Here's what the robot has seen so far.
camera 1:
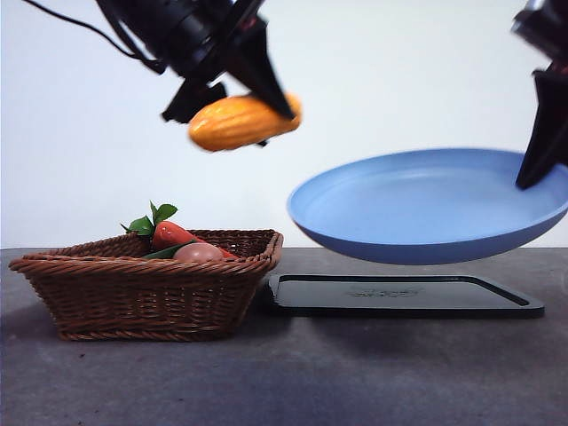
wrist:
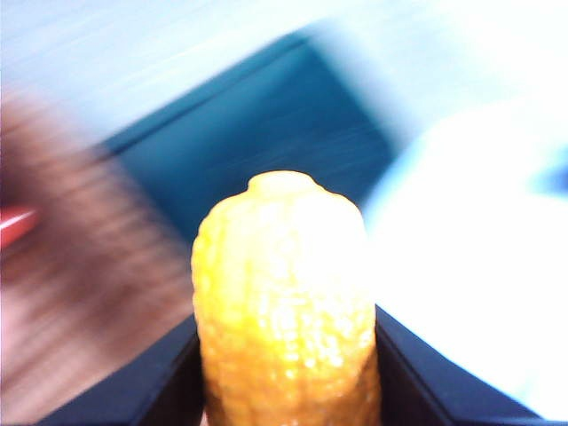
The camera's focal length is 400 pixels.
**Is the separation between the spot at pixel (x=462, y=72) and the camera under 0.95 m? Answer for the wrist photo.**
Yes

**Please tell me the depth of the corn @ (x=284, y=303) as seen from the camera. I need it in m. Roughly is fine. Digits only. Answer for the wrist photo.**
0.08

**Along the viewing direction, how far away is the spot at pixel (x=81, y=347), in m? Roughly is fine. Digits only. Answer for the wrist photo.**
0.24

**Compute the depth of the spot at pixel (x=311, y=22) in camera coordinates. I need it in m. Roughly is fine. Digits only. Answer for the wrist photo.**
0.41

